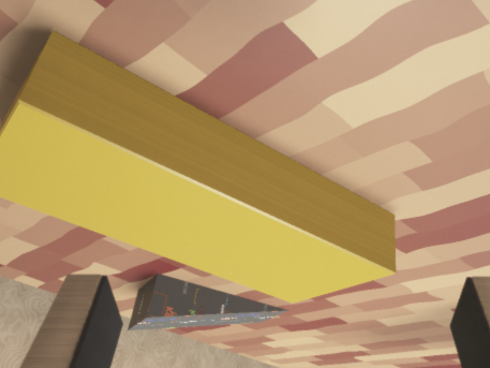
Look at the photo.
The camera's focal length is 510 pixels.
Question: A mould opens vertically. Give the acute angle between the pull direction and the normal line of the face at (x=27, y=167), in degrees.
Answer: 0 deg

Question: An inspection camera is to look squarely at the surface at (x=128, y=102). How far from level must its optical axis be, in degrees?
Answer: 0 deg

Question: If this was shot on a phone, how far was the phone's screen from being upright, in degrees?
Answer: 30 deg

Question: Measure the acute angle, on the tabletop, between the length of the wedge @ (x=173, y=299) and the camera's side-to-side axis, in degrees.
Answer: 27 deg

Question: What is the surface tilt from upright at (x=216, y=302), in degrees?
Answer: 0 deg

